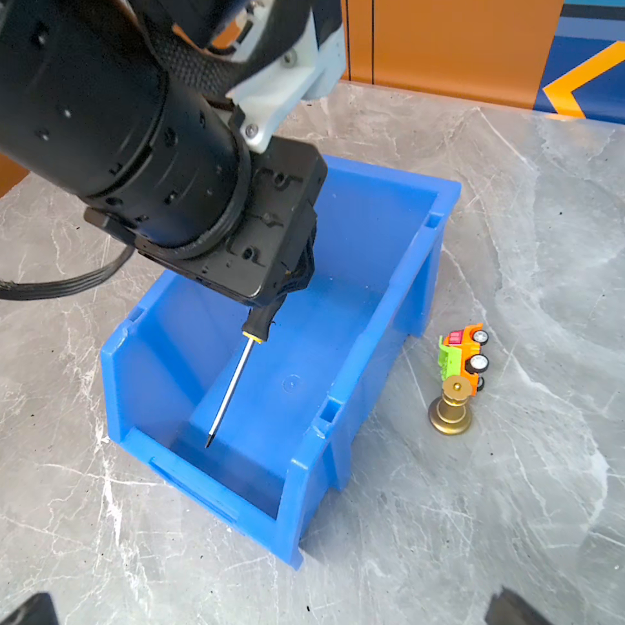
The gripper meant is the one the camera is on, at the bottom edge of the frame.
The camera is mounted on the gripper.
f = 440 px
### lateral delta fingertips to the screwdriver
0.8 centimetres left.

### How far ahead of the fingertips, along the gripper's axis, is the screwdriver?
Approx. 19.8 centimetres.

